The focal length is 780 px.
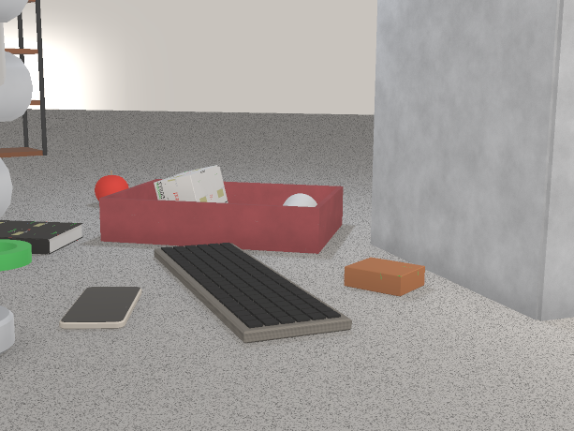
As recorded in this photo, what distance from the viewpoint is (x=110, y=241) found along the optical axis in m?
1.350

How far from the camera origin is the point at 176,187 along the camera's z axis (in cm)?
134.4

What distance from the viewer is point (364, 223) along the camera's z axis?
5.041 ft

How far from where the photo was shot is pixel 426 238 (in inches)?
46.02

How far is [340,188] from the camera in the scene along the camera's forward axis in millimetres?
1477

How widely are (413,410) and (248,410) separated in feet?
0.471

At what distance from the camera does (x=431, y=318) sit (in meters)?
0.941

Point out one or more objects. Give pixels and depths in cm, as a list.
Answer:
- box [384,276]: 104.0 cm
- phone [101,308]: 94.2 cm
- keyboard [249,293]: 97.9 cm

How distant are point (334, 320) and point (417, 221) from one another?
357 mm

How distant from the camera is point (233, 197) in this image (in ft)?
5.093

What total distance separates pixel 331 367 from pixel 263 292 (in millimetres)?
224

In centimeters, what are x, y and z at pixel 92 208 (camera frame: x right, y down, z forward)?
(-41.4, -1.5, 167.7)

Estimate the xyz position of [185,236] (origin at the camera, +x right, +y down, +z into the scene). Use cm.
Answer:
(-16.9, 3.5, 131.9)

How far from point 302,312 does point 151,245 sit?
0.484m

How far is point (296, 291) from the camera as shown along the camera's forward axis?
0.989 m
